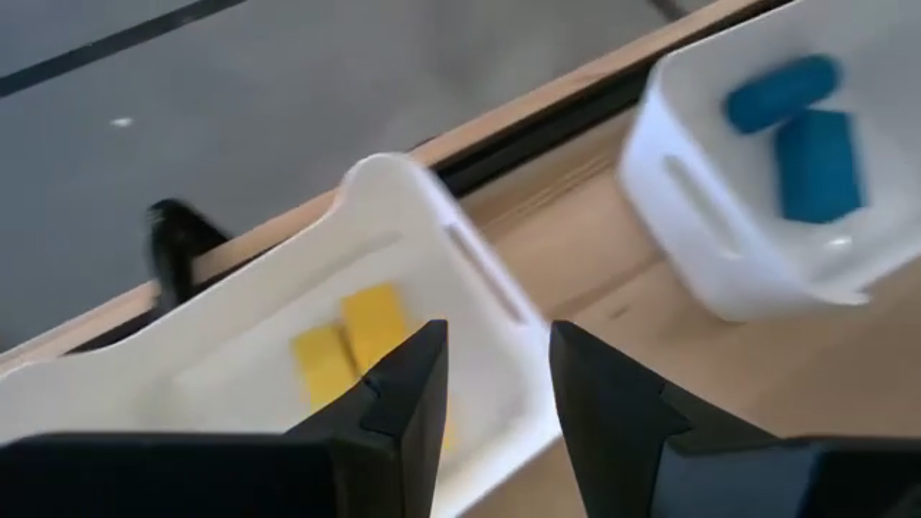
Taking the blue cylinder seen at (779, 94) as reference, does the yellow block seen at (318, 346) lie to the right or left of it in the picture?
left
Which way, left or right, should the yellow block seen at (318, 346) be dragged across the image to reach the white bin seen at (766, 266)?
right
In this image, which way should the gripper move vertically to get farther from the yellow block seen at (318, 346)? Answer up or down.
up
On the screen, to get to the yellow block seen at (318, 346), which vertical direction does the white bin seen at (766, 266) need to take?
down
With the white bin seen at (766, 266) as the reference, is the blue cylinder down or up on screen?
up
